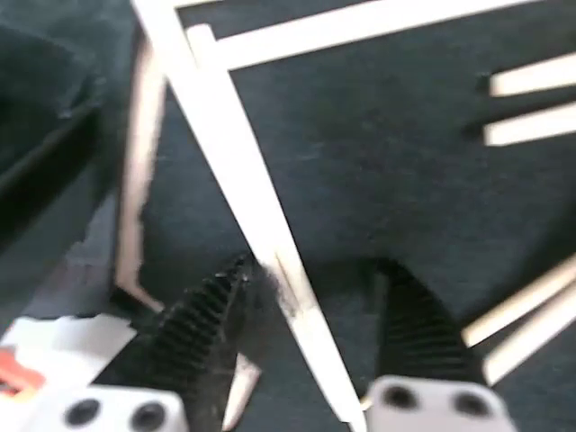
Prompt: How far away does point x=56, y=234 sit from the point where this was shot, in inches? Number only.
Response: 3.5

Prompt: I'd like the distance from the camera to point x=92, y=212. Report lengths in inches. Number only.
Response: 4.1

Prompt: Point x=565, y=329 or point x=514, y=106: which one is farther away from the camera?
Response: point x=565, y=329

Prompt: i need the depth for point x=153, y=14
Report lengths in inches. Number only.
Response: 3.0

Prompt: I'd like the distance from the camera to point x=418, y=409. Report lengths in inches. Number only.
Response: 2.8

